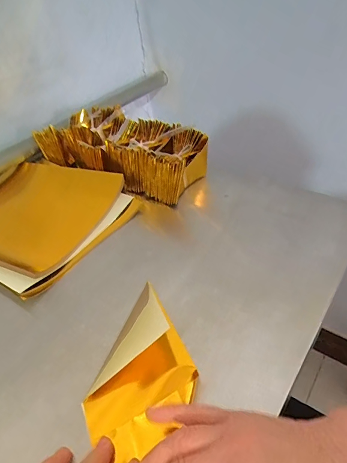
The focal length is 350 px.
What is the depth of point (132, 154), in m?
0.55
